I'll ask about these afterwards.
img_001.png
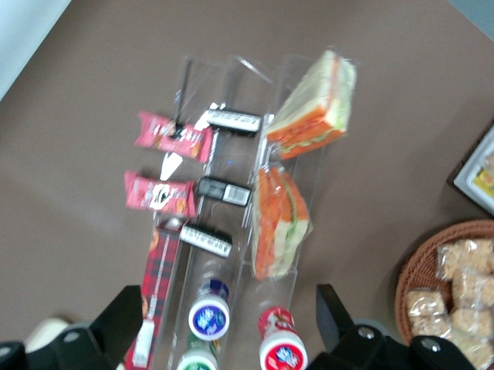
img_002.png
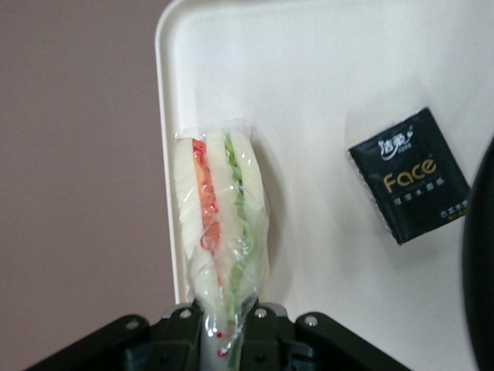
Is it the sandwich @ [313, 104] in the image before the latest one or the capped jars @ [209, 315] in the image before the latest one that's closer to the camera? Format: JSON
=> {"answer": "sandwich"}
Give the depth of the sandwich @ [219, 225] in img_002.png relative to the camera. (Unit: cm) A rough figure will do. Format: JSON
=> {"answer_cm": 15}
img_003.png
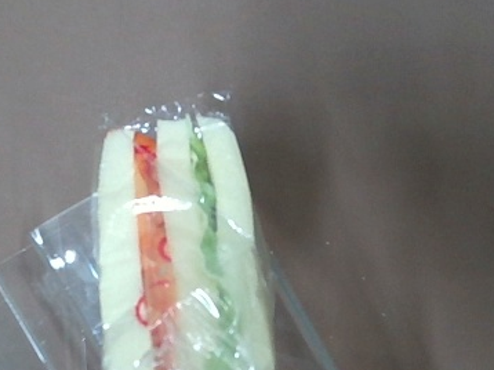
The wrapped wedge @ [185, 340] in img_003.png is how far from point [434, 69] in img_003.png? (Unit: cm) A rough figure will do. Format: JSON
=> {"answer_cm": 29}
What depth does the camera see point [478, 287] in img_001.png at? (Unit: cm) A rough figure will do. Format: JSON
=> {"answer_cm": 52}
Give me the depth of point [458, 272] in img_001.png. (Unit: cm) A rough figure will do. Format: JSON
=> {"answer_cm": 53}
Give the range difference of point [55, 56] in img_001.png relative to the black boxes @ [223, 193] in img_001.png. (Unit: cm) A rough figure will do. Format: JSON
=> {"answer_cm": 12}
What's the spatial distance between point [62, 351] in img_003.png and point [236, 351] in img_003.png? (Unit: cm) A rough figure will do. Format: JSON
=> {"answer_cm": 28}
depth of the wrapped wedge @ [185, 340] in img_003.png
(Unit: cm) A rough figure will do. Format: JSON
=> {"answer_cm": 12}
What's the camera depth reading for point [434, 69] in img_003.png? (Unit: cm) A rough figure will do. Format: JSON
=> {"answer_cm": 35}
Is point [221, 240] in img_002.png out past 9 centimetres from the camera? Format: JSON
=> {"answer": true}
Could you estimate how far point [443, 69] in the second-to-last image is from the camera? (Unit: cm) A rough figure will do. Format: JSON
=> {"answer_cm": 20}
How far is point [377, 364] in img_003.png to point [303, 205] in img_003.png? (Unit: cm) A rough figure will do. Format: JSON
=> {"answer_cm": 12}
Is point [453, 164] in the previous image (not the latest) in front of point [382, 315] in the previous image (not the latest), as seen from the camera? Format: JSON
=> {"answer": true}
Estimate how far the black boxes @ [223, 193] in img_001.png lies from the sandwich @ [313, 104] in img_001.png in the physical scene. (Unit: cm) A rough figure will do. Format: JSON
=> {"answer_cm": 18}
